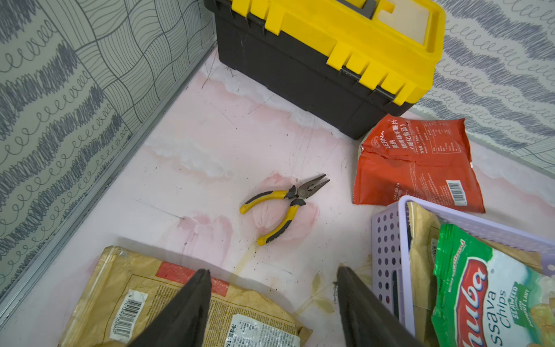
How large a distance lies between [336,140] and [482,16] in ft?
1.00

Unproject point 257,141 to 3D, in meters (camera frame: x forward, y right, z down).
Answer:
(0.356, -0.030, -0.047)

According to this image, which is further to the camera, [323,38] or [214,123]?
[214,123]

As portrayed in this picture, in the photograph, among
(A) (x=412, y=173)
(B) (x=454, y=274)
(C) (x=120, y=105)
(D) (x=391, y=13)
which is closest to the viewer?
(B) (x=454, y=274)

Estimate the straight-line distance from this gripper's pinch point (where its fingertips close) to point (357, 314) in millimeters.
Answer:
38

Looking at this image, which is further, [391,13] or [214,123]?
[214,123]

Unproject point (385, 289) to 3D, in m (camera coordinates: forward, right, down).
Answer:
(0.265, 0.152, 0.153)

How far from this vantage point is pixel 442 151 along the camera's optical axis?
0.40m

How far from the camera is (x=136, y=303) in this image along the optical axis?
0.22 meters

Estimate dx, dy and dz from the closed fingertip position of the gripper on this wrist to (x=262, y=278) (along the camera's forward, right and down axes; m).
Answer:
(0.178, -0.017, 0.093)

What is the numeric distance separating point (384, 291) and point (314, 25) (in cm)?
34.9

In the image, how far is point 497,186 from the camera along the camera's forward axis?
431 millimetres

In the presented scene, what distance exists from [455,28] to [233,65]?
0.42 m

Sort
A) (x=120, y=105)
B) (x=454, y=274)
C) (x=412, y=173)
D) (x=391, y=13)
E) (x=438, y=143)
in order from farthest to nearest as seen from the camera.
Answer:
(x=438, y=143), (x=412, y=173), (x=120, y=105), (x=391, y=13), (x=454, y=274)

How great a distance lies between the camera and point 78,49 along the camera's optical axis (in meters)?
0.22

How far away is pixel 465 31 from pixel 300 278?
498 millimetres

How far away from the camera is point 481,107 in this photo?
44.4 centimetres

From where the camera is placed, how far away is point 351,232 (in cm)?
32.4

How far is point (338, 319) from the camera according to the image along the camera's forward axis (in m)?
0.27

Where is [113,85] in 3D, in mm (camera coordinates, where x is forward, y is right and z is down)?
(283, -235, -114)

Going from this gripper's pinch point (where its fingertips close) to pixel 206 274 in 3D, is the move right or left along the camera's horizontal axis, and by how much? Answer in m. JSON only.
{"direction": "left", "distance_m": 0.032}

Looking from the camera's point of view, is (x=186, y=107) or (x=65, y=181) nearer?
(x=65, y=181)

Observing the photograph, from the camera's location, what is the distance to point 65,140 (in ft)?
0.82

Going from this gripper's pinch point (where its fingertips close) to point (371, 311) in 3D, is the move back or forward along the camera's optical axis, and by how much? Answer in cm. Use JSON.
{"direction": "back", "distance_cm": 2.9}

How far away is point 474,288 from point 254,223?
0.30 metres

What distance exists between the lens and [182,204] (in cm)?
28.9

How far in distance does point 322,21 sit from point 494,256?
372 mm
